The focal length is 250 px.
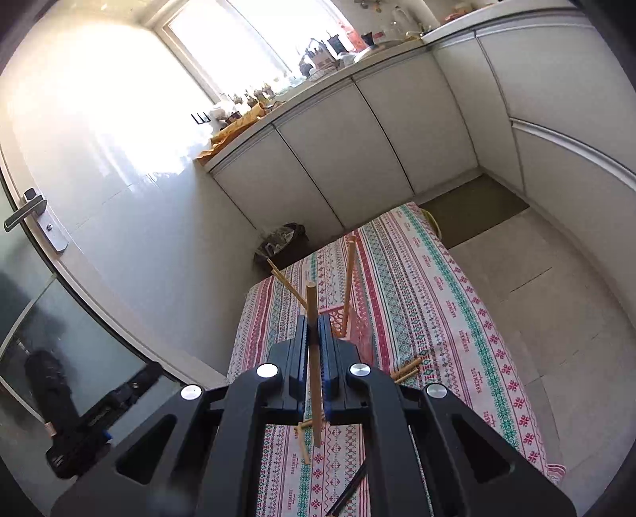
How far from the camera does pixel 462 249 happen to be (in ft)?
2.740

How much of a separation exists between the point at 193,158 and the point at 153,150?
25.4 centimetres

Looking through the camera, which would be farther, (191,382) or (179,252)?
(179,252)

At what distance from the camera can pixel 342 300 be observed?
56.0 centimetres

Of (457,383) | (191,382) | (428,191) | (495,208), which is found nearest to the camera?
(457,383)

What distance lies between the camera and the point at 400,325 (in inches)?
16.72

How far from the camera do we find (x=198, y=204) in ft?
3.114

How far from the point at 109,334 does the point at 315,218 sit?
3.414 ft

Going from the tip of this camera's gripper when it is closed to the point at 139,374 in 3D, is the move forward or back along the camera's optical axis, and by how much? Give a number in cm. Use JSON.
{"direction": "forward", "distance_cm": 3.9}

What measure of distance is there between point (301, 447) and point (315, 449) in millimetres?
28

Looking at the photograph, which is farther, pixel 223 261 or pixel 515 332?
pixel 223 261

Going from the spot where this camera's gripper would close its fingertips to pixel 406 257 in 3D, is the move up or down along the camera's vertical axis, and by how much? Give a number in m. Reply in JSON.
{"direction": "up", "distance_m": 0.049}

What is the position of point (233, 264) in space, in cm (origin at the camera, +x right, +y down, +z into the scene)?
(-33.9, 0.7, 100.5)

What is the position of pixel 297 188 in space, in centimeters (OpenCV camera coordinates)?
(-7.8, -35.5, 113.7)

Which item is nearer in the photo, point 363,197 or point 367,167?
point 367,167

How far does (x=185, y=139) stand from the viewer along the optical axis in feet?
3.311

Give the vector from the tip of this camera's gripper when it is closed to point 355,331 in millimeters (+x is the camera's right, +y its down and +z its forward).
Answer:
(66, 73, 248)

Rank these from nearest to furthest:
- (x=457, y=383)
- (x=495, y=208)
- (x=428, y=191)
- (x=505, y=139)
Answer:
(x=457, y=383), (x=505, y=139), (x=495, y=208), (x=428, y=191)

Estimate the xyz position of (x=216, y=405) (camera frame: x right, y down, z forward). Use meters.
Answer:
(-0.032, 0.047, 0.067)

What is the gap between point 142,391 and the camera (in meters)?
0.160

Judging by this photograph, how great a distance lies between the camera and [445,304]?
392 millimetres

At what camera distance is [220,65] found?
4.083 feet

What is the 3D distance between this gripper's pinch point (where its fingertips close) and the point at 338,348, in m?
0.036

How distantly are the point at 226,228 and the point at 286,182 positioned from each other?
0.355 meters

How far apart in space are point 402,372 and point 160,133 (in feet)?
4.073

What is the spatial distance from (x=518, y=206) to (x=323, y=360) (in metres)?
1.138

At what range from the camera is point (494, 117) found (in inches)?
23.66
